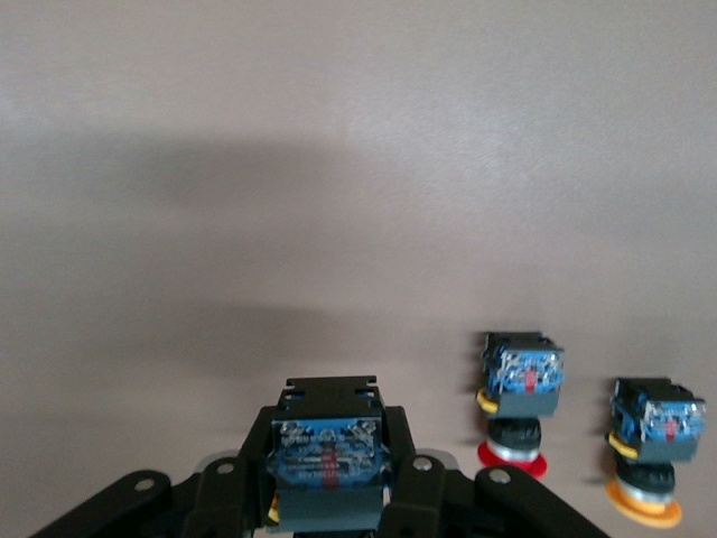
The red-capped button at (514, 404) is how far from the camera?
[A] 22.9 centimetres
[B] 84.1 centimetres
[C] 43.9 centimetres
[A] 22.9 centimetres

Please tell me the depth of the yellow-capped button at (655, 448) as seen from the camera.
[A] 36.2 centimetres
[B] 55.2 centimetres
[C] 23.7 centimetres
[C] 23.7 centimetres

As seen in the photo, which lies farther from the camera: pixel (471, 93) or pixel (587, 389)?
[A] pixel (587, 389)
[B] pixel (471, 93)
[A] pixel (587, 389)

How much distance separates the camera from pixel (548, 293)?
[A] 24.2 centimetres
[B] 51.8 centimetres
[A] 24.2 centimetres

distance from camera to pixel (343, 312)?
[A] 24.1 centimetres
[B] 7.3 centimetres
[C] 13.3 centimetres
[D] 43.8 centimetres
[A] 24.1 centimetres

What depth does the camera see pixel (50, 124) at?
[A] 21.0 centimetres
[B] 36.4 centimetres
[A] 21.0 centimetres

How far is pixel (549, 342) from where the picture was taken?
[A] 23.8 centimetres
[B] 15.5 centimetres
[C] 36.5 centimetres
[A] 23.8 centimetres

